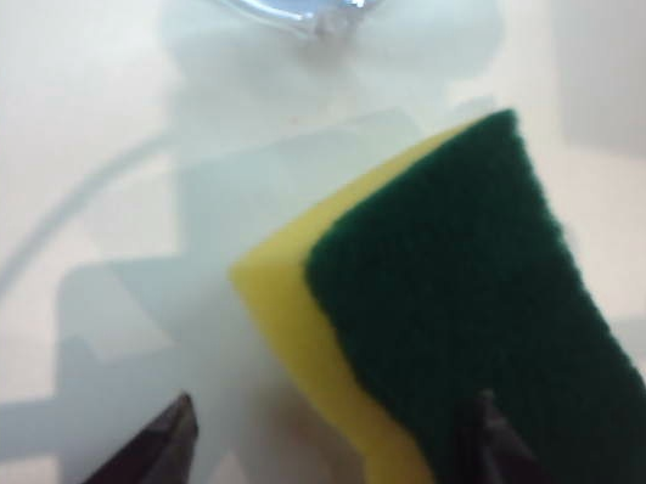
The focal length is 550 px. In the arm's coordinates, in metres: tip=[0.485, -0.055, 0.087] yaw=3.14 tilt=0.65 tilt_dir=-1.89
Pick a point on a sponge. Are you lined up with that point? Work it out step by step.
Sponge: pixel (426, 290)
Going straight down, the gripper lands at: (311, 370)
Error right in the picture ≈ 0.026 m
Error up in the picture ≈ 0.019 m
Picture right, in the arm's axes = (cos(yaw), sin(yaw)) = (cos(3.14), sin(3.14)) = (-1.000, 0.002)
Picture up, in the arm's axes = (-sin(yaw), cos(yaw)) = (-0.002, -1.000)
Move = error right × picture right + error up × picture up = 0.026 × (-1.000, 0.002) + 0.019 × (-0.002, -1.000) = (-0.026, -0.019) m
Target = tip + move = (0.485, -0.055) + (-0.026, -0.019) = (0.459, -0.074) m
Length of the move = √((-0.026)² + (-0.019)²) = 0.032 m
Lined up (within 0.02 m)? 0.032 ≥ 0.02, so no
